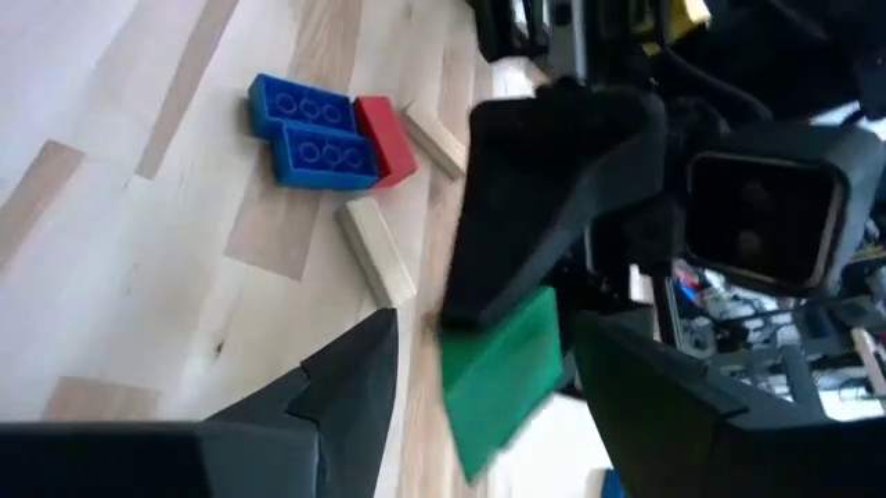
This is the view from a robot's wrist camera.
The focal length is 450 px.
Input: quick one: does the red block at [380, 126] have to move left or right to line up with the gripper?
[A] right [B] left
Output: A
Input: Determine whether a 500 millimetres forward translation of the gripper leaves the fingertips short of the point level with the red block at [380, 126].
[A] Yes [B] No
Output: B
Input: With the red block at [380, 126] as the fixed target, is the green block at [503, 361] moved down or up in the image?
[A] down [B] up
Output: B
Input: Suppose the red block at [380, 126] doesn't move. Would the green block at [503, 361] have to travel farther from the camera or closer to the camera to reach it?
[A] closer [B] farther
Output: B
